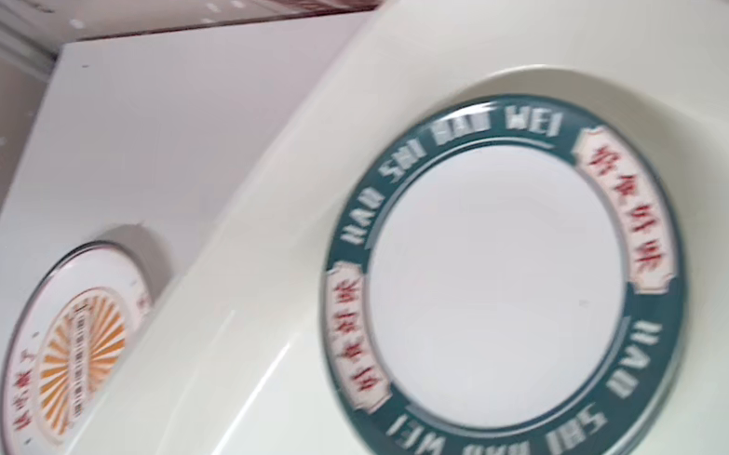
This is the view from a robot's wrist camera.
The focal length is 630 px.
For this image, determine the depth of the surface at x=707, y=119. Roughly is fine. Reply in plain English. Seen from the camera, the surface at x=707, y=119 lies at a depth of 28 centimetres.
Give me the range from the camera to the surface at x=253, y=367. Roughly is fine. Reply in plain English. The surface at x=253, y=367 appears at a camera distance of 39 centimetres.
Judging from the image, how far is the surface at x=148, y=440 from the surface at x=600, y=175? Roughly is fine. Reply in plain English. The surface at x=148, y=440 and the surface at x=600, y=175 sit about 28 centimetres from each other.
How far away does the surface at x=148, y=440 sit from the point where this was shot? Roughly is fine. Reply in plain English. Relative to the camera, the surface at x=148, y=440 sits at a depth of 37 centimetres.
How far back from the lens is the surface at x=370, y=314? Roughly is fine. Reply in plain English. The distance from the camera to the surface at x=370, y=314 is 34 centimetres.
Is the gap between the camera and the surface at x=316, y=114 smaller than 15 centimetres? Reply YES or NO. NO
